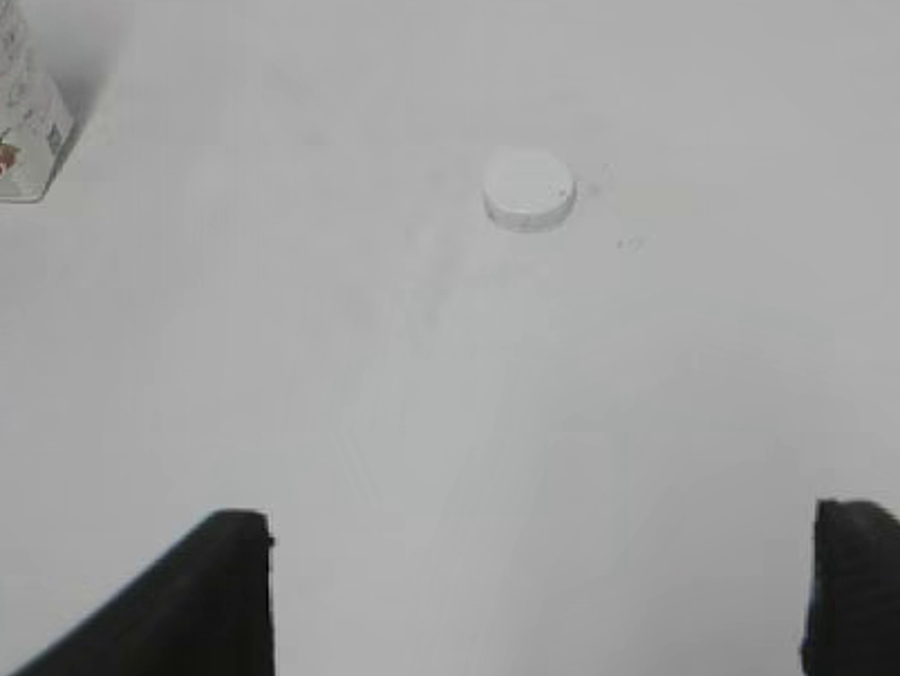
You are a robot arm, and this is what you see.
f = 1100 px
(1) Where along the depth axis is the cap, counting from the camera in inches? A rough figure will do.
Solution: The depth is 18 inches.
